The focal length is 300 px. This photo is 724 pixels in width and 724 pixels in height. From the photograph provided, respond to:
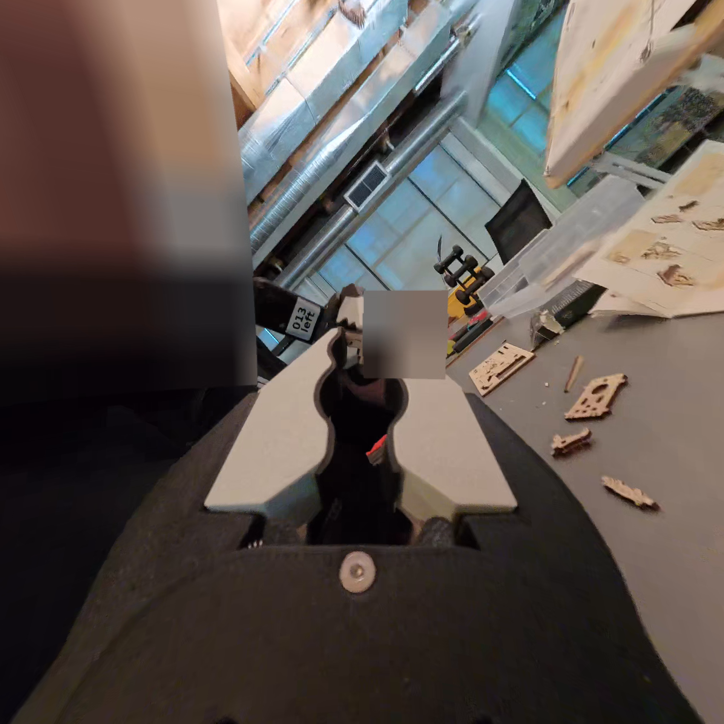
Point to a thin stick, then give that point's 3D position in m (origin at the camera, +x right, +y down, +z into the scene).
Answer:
[572,374], at (0.207, 0.012, 0.298)

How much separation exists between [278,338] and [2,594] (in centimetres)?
493.3

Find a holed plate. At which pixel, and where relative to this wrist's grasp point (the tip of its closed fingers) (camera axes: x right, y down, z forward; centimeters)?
(595,398), offset (18.6, 4.4, 9.0)

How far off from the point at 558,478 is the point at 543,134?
6.356 m

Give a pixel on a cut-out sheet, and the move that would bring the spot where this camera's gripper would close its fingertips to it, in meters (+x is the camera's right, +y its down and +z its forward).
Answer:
(501,368), offset (0.215, 0.025, 0.317)

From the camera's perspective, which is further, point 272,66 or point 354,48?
point 272,66

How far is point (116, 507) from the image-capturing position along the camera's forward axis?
0.182m

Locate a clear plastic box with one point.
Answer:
(548, 266)

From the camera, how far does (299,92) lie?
8.371 ft

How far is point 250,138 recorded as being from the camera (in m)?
2.607

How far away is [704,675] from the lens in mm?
96

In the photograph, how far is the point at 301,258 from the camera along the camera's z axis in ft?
15.443

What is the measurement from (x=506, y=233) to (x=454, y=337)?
1163mm

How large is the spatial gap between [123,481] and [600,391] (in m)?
0.359

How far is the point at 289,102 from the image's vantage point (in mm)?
2565

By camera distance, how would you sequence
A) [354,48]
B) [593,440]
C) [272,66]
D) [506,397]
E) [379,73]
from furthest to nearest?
[379,73] → [272,66] → [354,48] → [506,397] → [593,440]

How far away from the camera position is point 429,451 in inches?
2.94

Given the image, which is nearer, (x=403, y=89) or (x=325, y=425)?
(x=325, y=425)

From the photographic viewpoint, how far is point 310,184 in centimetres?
339.6

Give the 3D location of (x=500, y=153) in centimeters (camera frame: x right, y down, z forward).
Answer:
(209.4, -314.5, 457.8)

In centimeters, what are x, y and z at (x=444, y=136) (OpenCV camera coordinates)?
(133.6, -366.1, 492.7)
